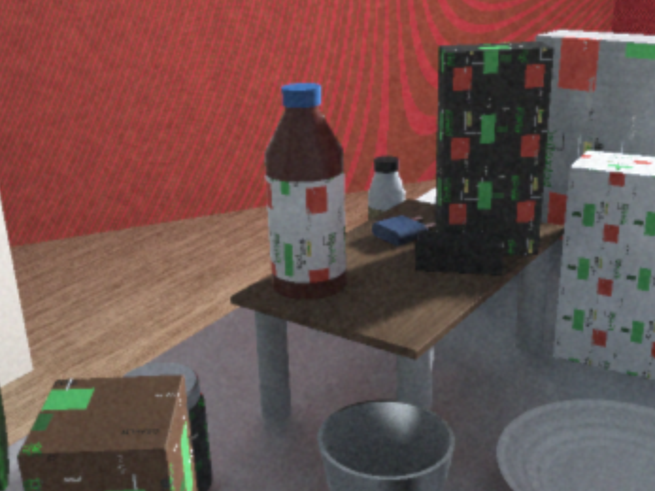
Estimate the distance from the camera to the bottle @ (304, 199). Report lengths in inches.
Maybe 24.3 inches.
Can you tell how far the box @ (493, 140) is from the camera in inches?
Around 26.9 inches.
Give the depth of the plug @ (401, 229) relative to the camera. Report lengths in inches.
Maybe 29.6 inches.
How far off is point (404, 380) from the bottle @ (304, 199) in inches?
My estimate is 6.1 inches.
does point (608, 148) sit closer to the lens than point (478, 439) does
no
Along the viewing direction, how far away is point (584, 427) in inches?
Point (584, 427) sits about 26.3 inches away.
